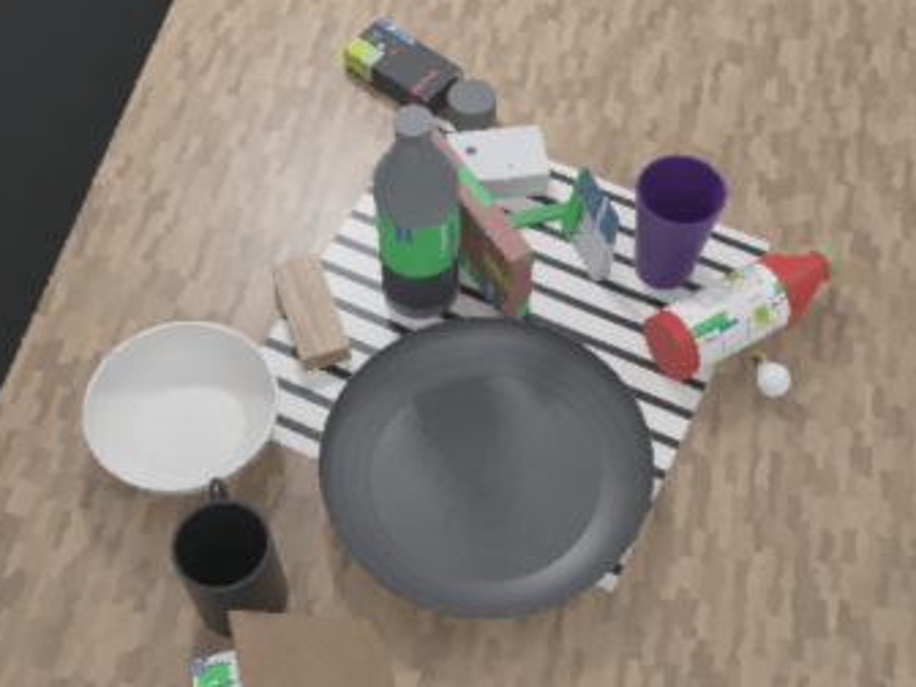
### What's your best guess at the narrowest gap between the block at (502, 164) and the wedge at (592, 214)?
~0.04 m

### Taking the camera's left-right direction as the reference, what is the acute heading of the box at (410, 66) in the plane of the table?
~40 deg

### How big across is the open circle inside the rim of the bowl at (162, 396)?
~0.15 m

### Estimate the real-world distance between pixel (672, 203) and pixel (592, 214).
~0.07 m

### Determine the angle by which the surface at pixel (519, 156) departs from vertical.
~90 deg

